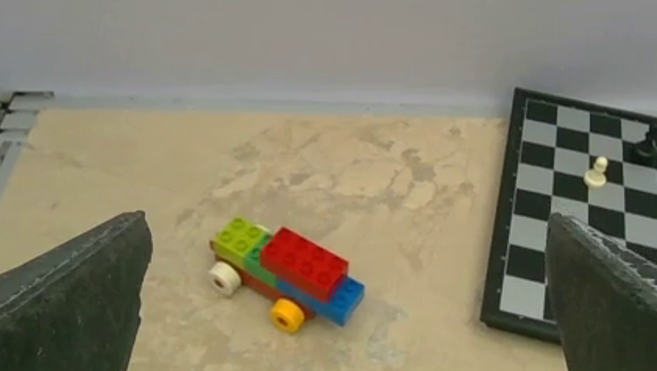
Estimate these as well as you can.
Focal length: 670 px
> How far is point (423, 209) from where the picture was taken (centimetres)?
Around 65.2 cm
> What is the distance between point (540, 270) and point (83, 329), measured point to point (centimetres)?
Around 51.8 cm
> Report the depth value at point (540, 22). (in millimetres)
Around 687 mm
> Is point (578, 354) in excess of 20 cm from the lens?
No
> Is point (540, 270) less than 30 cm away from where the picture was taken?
No
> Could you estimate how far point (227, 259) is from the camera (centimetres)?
Around 56.8 cm
